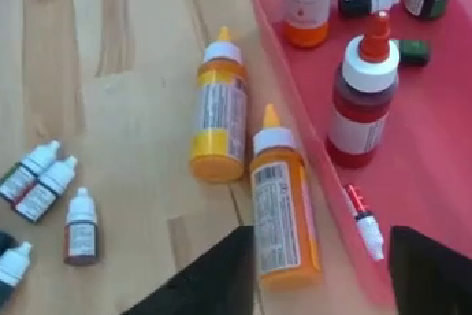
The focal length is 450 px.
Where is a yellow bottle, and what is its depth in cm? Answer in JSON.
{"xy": [289, 270], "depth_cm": 23.7}
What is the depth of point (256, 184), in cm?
26.4
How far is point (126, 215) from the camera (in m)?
0.285
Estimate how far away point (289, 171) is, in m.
0.263
